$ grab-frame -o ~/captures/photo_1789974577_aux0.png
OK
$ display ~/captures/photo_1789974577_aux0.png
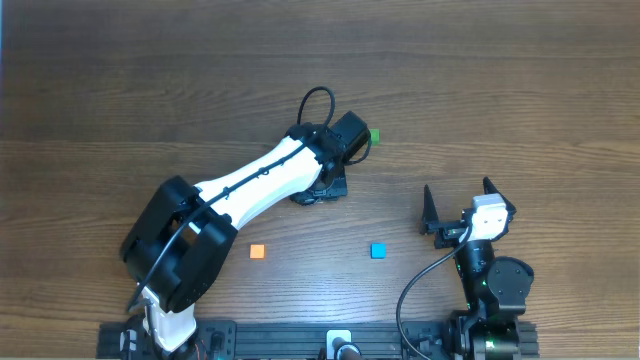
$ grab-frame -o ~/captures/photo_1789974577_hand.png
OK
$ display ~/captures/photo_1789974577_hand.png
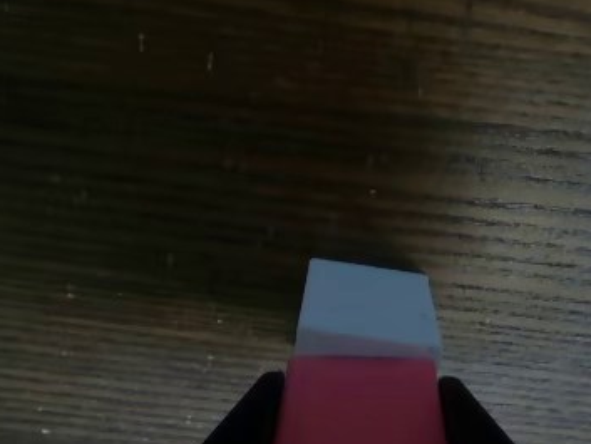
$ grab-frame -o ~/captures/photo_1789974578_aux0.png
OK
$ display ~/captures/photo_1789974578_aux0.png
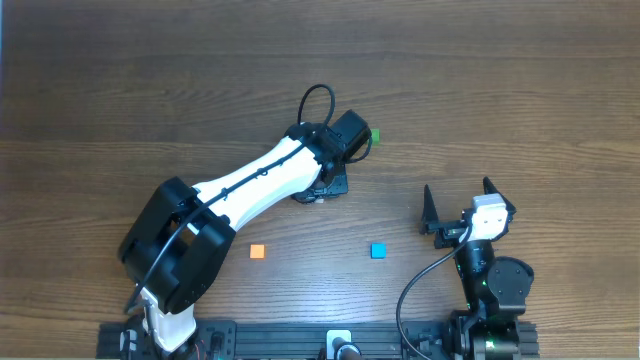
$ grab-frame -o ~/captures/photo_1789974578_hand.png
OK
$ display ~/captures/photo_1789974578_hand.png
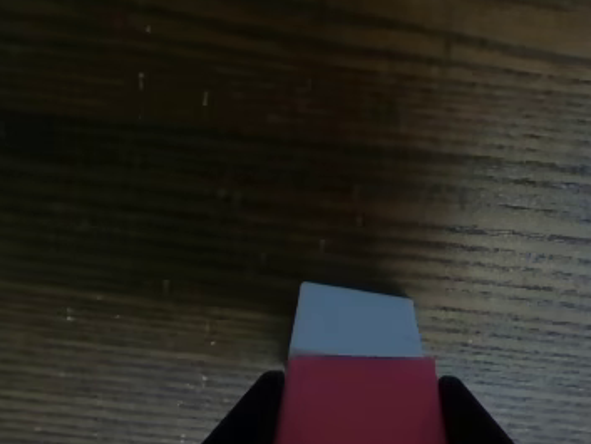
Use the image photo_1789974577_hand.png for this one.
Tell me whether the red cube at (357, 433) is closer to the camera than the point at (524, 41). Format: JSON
{"answer": true}
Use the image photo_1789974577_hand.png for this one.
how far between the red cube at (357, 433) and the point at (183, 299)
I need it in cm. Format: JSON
{"answer_cm": 6.2}
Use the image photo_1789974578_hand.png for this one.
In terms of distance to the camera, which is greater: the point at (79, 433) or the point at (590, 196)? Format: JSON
{"answer": "point at (79, 433)"}
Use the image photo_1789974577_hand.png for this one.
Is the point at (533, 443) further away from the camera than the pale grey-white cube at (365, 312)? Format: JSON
{"answer": true}
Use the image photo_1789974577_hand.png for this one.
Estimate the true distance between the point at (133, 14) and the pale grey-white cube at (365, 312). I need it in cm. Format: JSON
{"answer_cm": 6.9}
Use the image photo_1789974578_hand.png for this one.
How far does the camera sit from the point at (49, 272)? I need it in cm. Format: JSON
{"answer_cm": 12.8}
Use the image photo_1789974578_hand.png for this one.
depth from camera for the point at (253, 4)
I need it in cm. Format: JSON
{"answer_cm": 10.4}
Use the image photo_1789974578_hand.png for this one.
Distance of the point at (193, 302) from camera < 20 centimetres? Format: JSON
{"answer": true}
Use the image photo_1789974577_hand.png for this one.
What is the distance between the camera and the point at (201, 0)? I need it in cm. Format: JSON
{"answer_cm": 10.0}
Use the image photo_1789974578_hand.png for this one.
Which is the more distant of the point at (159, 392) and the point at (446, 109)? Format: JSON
{"answer": "point at (159, 392)"}
